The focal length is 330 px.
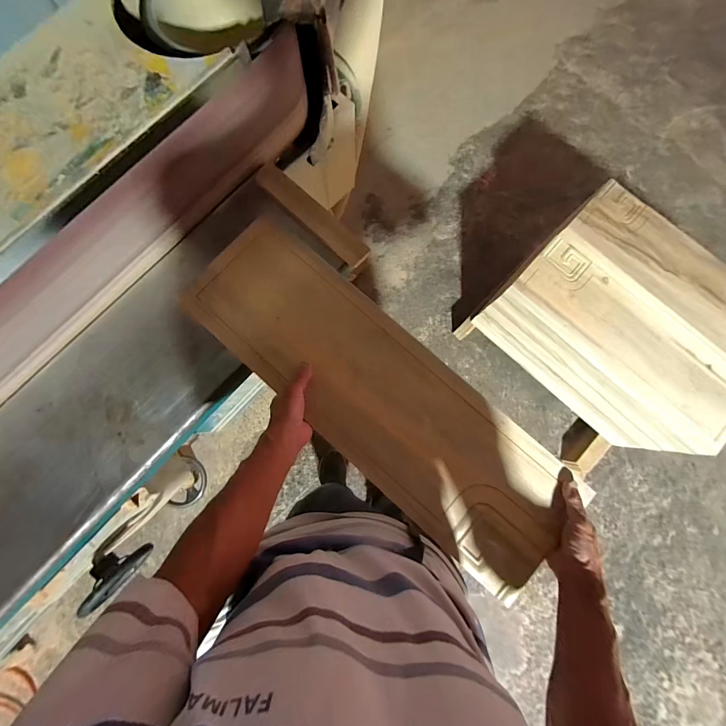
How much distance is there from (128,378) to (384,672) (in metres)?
0.56

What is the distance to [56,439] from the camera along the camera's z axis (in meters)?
0.55

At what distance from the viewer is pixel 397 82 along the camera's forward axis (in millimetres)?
1618

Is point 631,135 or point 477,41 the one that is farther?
point 477,41

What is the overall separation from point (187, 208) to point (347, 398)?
427 millimetres

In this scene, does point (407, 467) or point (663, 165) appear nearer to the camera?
point (407, 467)

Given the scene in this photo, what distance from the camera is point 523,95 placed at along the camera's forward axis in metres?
1.62

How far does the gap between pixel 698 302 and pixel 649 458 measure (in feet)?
2.22

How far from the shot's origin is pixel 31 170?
16.09 inches

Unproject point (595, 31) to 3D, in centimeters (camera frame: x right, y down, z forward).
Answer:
(105.7, -150.7, 150.2)

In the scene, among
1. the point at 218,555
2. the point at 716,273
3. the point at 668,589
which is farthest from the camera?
the point at 668,589

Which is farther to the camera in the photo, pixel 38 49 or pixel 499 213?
pixel 499 213

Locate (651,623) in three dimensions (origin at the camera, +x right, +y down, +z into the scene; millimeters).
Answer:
(1016, 918, 1163)

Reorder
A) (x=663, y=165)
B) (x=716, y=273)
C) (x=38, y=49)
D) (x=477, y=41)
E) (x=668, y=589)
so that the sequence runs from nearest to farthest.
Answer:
(x=38, y=49)
(x=716, y=273)
(x=668, y=589)
(x=663, y=165)
(x=477, y=41)

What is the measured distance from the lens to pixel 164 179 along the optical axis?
50.1 centimetres

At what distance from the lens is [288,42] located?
1.683ft

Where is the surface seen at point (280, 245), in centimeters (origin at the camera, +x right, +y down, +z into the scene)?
(-14.3, -20.5, 57.5)

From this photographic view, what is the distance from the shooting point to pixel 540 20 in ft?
5.20

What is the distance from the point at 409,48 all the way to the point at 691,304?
6.060 ft

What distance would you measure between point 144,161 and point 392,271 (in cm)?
110.1

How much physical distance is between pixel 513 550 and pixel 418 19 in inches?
96.25

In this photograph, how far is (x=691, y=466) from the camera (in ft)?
4.16

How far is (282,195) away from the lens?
58.7cm
